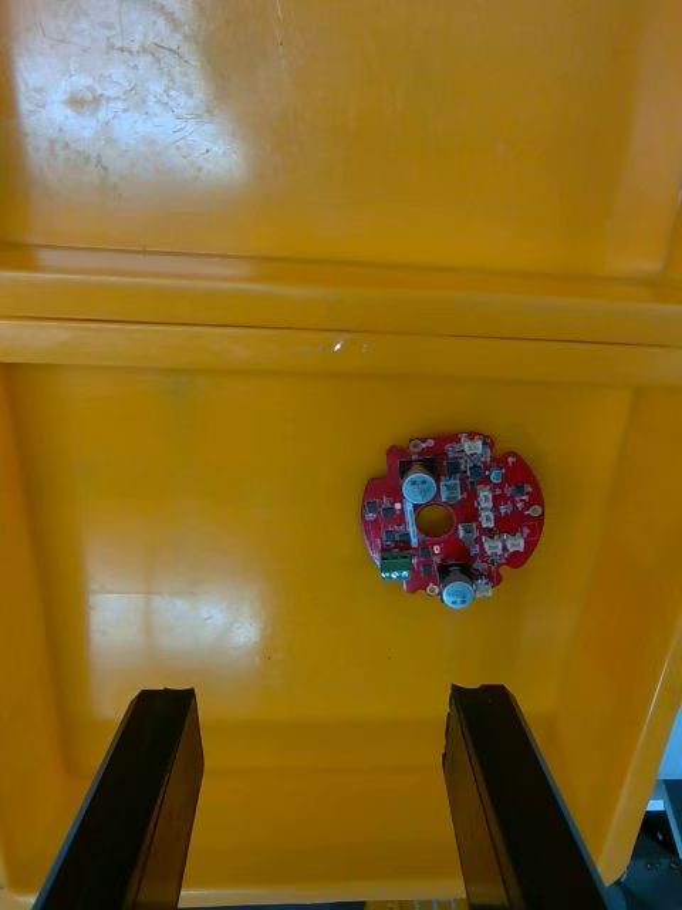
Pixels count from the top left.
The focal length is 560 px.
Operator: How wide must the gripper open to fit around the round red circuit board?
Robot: about 8.8 centimeters
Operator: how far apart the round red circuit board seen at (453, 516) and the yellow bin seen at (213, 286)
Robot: about 16.6 centimeters
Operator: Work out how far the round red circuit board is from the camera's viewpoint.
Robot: about 28.1 centimeters
